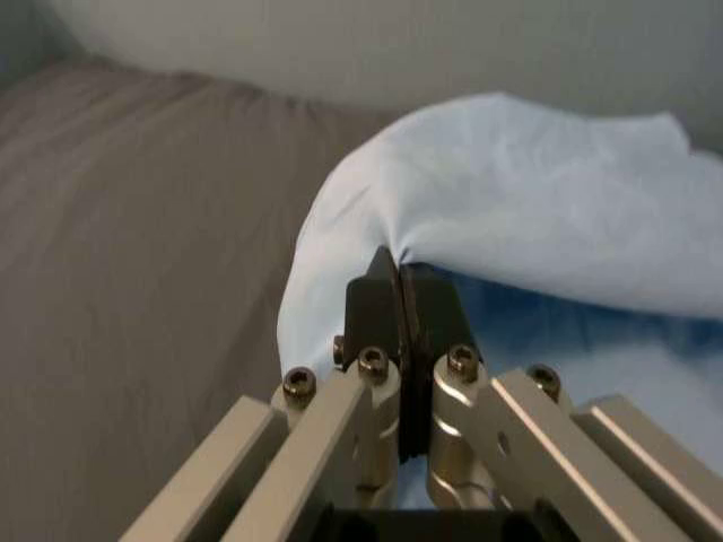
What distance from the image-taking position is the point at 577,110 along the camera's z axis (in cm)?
39.4
